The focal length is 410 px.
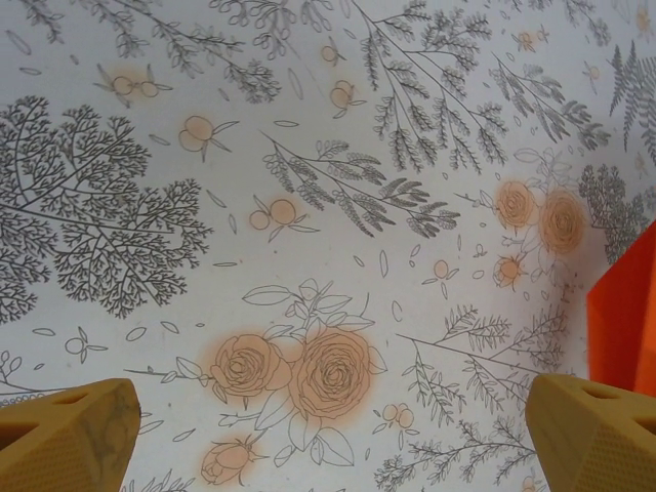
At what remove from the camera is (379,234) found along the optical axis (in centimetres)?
19.6

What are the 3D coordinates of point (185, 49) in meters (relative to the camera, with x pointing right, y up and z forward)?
(-0.055, 0.078, 0.160)

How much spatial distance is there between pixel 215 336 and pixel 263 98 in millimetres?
102

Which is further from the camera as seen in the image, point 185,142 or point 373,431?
point 373,431

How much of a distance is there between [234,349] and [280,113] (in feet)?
0.337

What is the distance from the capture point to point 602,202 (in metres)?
0.265

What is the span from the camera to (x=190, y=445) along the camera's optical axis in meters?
0.160

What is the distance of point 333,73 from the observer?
7.33 inches

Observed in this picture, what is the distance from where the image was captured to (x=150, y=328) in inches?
6.08

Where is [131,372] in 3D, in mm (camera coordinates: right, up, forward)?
(-73, -48, 152)

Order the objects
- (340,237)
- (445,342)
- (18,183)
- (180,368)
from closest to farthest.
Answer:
(18,183), (180,368), (340,237), (445,342)

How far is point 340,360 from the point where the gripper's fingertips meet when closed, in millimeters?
96

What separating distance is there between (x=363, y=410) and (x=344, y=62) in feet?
0.542

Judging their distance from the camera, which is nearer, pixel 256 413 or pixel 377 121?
pixel 256 413

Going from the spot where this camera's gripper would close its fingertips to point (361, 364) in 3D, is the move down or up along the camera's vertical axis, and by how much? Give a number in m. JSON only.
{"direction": "down", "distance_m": 0.021}

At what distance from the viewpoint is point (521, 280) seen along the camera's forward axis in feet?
0.770

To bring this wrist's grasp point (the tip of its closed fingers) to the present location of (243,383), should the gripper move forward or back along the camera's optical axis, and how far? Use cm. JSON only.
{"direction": "forward", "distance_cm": 7.5}

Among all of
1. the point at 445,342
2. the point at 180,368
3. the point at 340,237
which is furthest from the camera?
the point at 445,342

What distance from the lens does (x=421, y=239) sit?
0.206 meters

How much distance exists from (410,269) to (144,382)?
13.0 cm

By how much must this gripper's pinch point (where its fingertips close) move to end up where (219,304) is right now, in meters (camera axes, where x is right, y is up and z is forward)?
(-0.044, 0.011, 0.072)

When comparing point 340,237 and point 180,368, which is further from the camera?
point 340,237

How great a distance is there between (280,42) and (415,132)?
0.257 feet

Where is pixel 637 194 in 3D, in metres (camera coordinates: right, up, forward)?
(0.221, 0.037, 0.281)

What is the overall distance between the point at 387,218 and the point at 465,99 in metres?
0.083

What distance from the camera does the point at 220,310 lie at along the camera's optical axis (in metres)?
0.165

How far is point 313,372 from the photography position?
0.182 m
